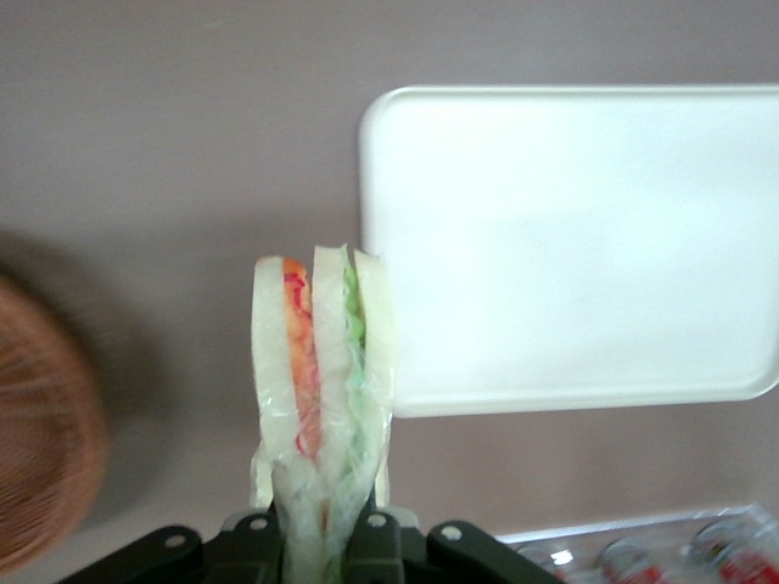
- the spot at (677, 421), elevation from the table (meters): 0.000
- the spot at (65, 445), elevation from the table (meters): 0.037
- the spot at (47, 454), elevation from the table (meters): 0.029
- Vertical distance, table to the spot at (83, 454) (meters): 0.048
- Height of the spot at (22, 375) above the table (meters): 0.022
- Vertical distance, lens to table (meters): 0.378
